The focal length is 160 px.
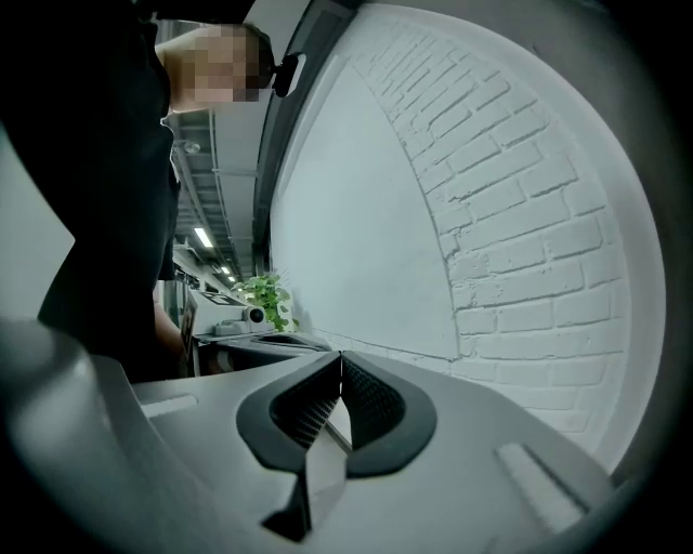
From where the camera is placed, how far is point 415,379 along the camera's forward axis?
0.065 m

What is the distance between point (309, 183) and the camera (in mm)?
1066

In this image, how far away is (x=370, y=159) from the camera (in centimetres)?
55.7

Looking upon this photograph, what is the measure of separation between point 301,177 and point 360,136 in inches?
29.96

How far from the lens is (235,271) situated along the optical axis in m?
4.159

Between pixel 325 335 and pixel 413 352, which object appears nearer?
pixel 413 352

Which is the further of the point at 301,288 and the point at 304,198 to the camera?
the point at 301,288

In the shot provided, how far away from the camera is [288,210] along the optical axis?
4.993 ft

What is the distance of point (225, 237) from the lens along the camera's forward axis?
110.40 inches

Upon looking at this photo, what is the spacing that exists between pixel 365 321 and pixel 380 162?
620 millimetres

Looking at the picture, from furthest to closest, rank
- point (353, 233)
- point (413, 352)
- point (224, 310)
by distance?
point (353, 233), point (413, 352), point (224, 310)

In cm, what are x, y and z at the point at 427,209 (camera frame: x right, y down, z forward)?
(22.0, -17.6, 40.5)

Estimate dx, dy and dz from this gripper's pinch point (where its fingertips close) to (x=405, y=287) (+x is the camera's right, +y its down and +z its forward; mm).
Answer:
(189, -10, 381)

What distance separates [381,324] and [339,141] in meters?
0.907

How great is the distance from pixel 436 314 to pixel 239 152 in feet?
7.148

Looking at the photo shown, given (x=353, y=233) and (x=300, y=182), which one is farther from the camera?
(x=300, y=182)

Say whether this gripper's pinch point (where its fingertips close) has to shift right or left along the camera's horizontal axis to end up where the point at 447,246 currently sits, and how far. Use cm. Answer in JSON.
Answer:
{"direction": "right", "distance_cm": 26.1}

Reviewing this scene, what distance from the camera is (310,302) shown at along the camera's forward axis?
45.57 inches

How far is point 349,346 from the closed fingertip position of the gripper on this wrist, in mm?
736

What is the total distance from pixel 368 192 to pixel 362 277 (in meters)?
0.338

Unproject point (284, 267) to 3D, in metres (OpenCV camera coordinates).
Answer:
(-0.702, -0.063, 1.767)

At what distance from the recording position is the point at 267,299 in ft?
3.904

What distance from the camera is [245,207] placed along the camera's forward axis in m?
2.095

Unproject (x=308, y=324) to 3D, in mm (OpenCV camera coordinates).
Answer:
(-304, 399, 1235)

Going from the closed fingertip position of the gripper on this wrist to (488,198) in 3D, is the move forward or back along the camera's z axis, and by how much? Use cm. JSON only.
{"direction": "forward", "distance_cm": 16.6}

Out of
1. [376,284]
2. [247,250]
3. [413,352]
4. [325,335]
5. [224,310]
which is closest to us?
[224,310]

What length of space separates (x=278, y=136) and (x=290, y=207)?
0.952 metres
